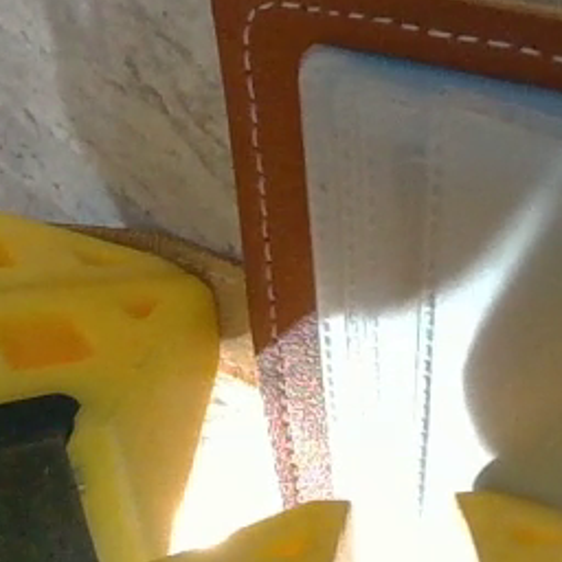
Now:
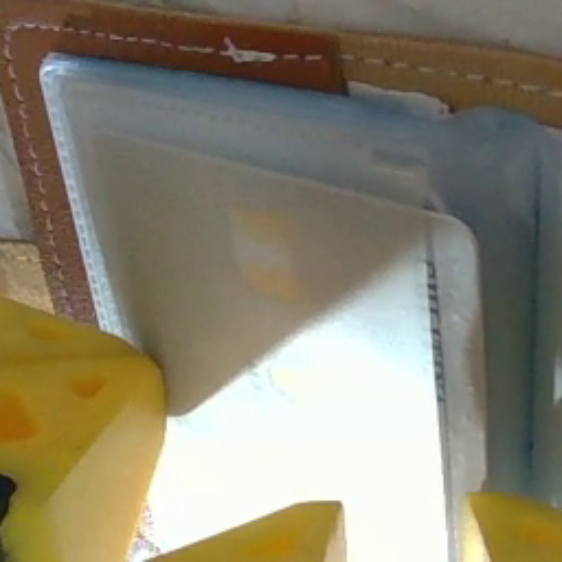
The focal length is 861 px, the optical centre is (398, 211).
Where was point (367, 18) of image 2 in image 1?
out of view
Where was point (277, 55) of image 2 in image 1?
out of view
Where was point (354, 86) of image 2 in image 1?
out of view
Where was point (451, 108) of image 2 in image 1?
out of view
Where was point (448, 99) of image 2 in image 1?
out of view
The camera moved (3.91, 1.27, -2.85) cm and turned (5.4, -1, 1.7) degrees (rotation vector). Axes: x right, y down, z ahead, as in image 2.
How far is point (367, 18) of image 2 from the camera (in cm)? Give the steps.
Match in image 1: out of view, so can't triangulate
Depth by eye ≈ 8.9 cm
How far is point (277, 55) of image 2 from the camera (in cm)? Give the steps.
Match in image 1: out of view, so can't triangulate
Depth by eye ≈ 9.2 cm
